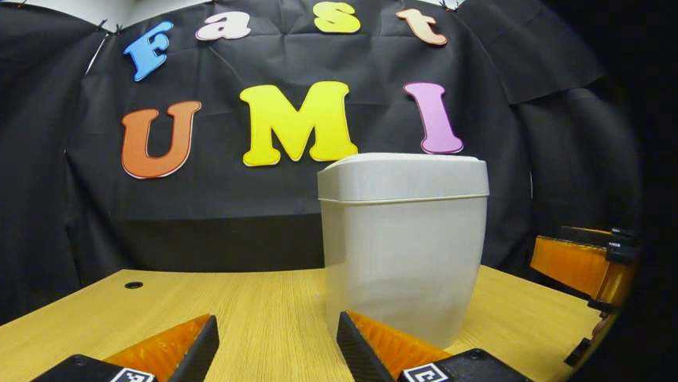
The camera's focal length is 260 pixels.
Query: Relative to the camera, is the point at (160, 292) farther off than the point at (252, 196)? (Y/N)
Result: N
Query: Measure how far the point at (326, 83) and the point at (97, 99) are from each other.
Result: 0.822 m or so.
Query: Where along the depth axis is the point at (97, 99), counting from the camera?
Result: Close to 0.528 m.
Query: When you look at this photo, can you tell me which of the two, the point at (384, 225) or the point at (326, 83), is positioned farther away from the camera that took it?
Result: Looks like the point at (326, 83).
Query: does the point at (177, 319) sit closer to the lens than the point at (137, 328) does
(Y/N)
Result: N
